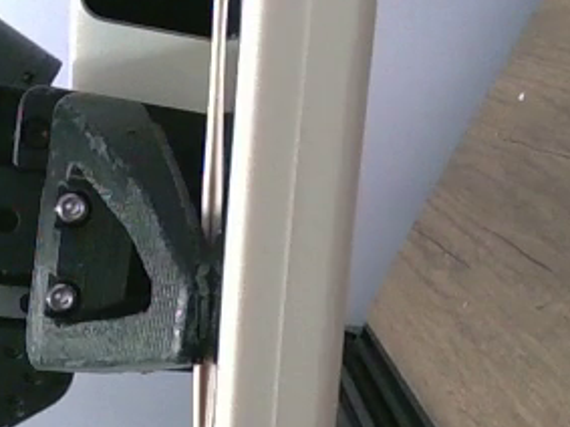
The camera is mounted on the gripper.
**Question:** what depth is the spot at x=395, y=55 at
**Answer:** 26.3 in

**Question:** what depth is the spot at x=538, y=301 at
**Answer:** 17.6 in

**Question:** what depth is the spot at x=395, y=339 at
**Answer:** 22.9 in

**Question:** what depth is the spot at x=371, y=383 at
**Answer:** 23.6 in

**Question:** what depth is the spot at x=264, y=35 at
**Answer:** 2.9 in

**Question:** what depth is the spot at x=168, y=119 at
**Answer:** 7.6 in

